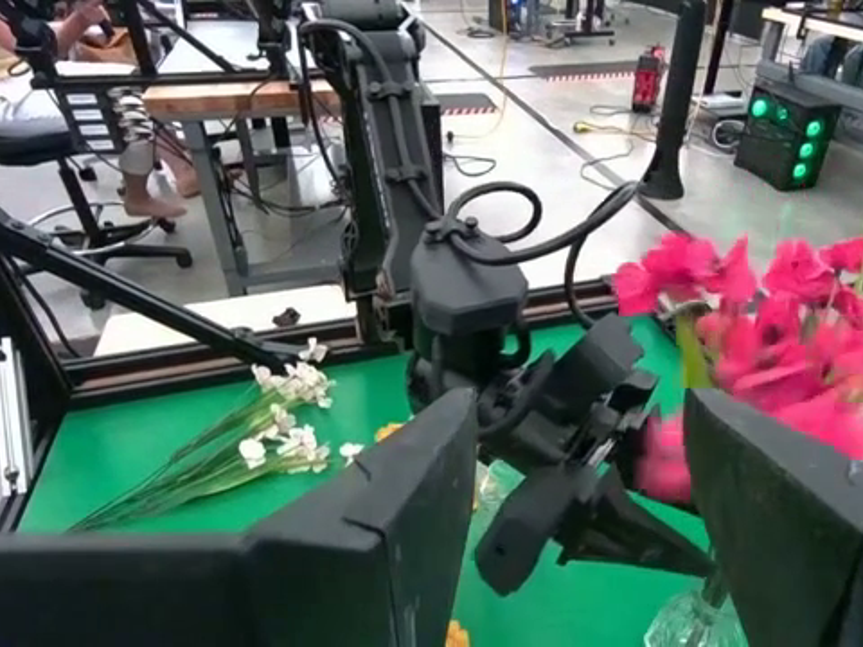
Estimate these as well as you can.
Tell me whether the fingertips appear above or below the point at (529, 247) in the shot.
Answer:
The fingertips appear below the point at (529, 247) in the shot.
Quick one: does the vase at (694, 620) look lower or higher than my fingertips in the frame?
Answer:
The vase at (694, 620) is lower in the frame.
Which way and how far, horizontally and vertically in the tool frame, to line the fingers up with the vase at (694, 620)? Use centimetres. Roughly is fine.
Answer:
Move the gripper 11cm to the right and 28cm down.
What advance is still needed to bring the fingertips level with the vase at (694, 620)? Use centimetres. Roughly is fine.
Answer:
About 21cm.
